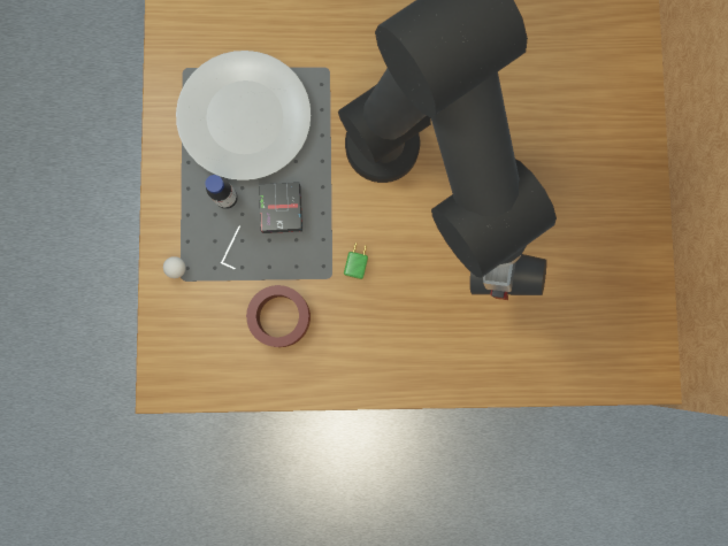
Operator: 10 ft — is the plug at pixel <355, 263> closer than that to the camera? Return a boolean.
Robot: True
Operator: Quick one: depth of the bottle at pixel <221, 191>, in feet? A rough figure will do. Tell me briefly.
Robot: That's 4 ft.
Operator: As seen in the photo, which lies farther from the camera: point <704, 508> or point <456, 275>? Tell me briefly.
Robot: Looks like point <704, 508>.
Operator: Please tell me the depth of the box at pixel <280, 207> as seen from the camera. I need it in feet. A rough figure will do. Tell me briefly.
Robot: 4 ft, roughly.
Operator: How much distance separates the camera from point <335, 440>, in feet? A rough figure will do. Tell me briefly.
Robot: Its depth is about 7 ft.
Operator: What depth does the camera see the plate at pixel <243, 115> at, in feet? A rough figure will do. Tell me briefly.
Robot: The plate at pixel <243, 115> sits about 5 ft away.
